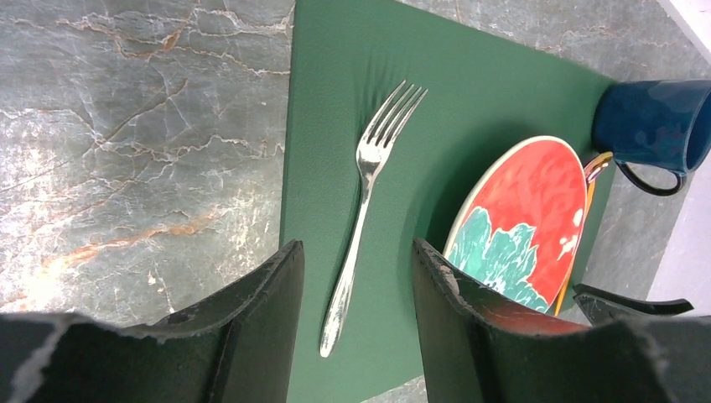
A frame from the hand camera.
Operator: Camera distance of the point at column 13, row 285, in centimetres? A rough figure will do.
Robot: roughly 15 centimetres
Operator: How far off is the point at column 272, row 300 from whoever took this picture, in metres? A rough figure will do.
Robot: roughly 0.09 metres
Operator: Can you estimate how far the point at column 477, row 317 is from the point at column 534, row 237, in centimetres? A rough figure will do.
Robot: roughly 33 centimetres
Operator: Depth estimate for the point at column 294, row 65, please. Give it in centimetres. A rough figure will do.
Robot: roughly 19 centimetres
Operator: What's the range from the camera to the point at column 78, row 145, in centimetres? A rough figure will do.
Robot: roughly 15 centimetres
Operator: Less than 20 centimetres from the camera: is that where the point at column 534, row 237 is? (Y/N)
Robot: N
